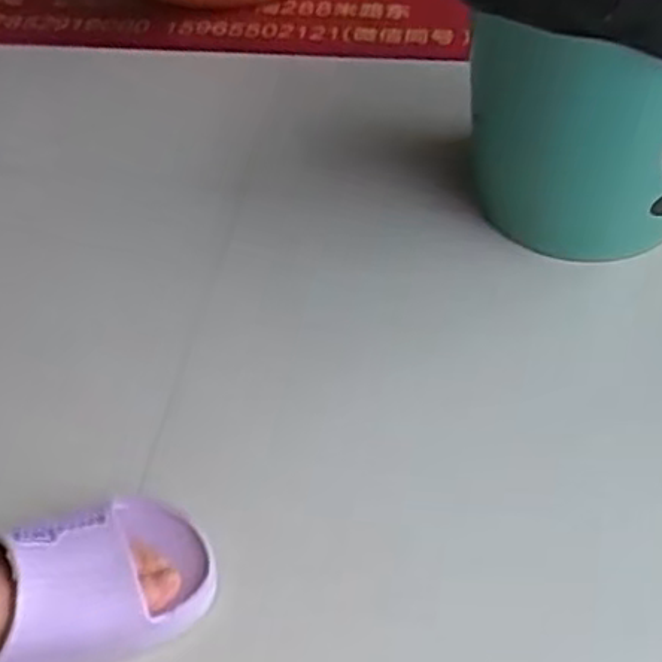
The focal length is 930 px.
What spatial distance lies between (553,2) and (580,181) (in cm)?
17.9

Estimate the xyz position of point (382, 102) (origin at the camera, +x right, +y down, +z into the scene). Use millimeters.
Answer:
(56, -250, 1005)

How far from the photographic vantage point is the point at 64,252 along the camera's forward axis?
116.0 centimetres

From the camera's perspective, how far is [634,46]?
0.657 meters

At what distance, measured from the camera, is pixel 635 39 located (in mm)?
655

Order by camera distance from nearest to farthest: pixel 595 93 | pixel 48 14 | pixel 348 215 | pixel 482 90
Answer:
pixel 595 93 < pixel 482 90 < pixel 348 215 < pixel 48 14

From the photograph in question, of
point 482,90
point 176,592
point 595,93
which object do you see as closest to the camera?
point 176,592

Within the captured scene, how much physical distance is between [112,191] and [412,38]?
1.351 ft

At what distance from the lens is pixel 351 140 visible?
100.7cm

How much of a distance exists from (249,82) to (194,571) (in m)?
0.655

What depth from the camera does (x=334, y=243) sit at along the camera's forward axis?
3.452 feet

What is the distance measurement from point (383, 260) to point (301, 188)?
0.405ft

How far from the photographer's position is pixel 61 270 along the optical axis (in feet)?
3.867

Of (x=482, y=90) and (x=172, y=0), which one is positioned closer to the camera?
(x=482, y=90)

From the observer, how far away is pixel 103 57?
3.744ft

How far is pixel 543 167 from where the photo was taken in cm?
82.0

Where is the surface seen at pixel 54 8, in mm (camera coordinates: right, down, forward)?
(-342, -401, 1163)

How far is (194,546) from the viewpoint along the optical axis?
65.9 centimetres

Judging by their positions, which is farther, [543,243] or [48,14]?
[48,14]

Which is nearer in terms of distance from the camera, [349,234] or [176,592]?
[176,592]

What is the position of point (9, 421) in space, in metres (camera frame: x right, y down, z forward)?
(-0.410, 0.114, 1.233)

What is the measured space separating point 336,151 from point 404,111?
0.092 metres

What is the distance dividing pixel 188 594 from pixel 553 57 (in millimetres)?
477
